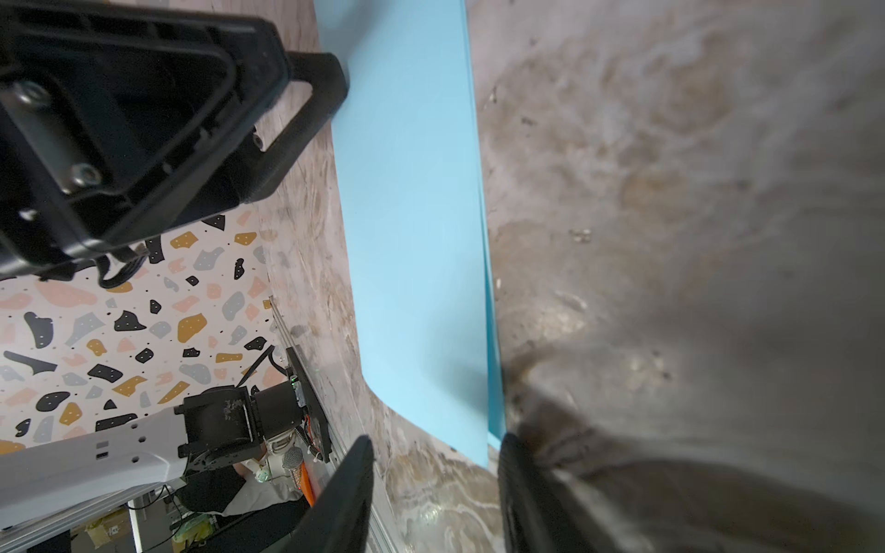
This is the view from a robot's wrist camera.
The gap from the gripper tips to the light blue paper near x=404, y=125 is around ninety-eight millimetres.
